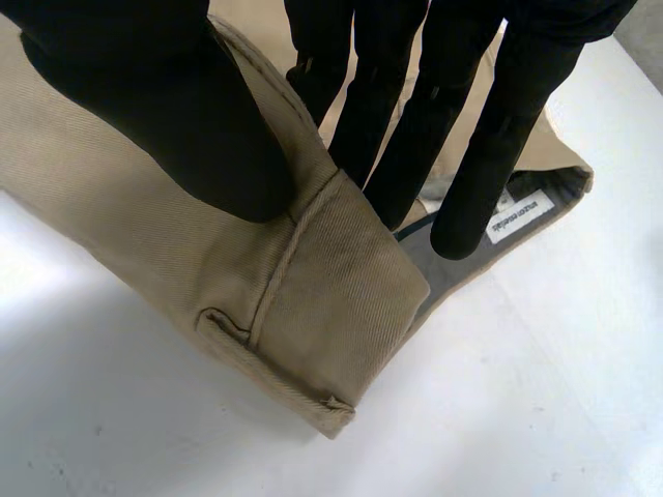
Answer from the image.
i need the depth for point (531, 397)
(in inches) Its depth is about 9.0 inches.
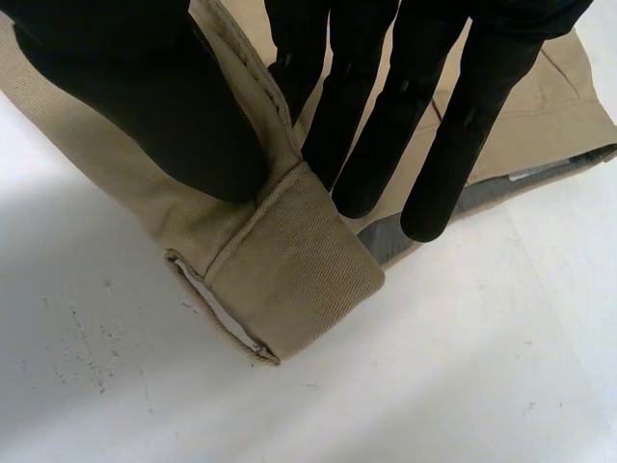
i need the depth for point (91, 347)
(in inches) Its depth is about 5.2 inches.
